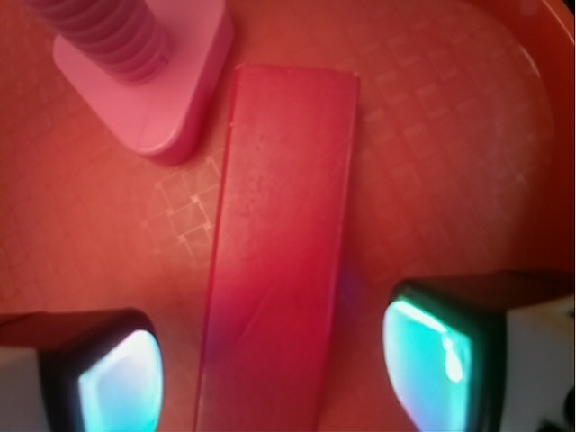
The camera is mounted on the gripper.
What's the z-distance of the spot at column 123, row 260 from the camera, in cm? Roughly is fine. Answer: 9
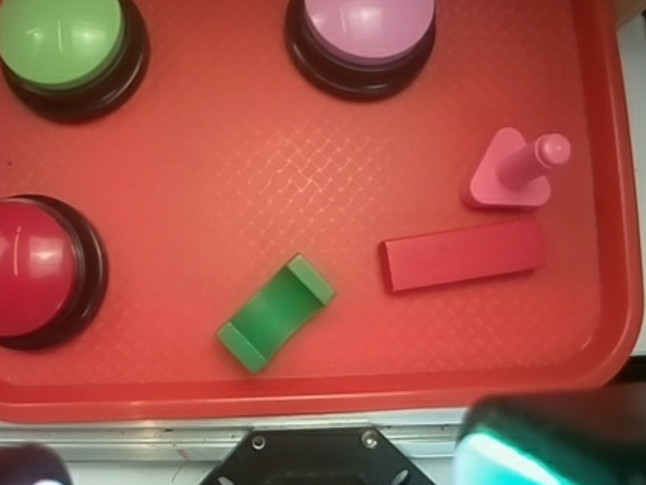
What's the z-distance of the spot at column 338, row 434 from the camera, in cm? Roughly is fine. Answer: 26
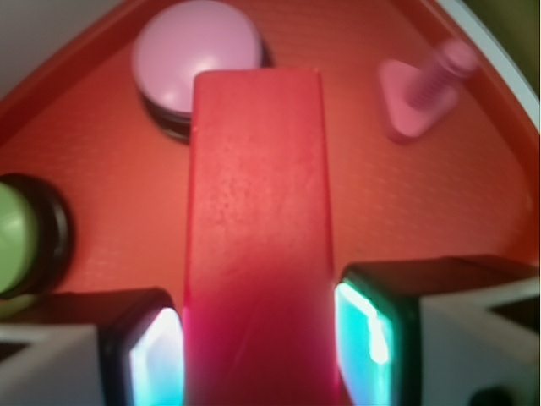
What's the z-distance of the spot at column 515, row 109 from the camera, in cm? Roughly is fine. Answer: 16
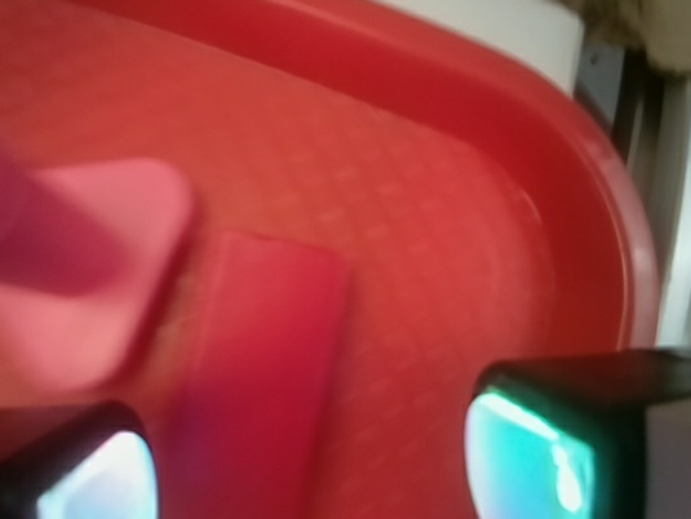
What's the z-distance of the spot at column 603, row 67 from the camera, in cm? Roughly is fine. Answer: 13
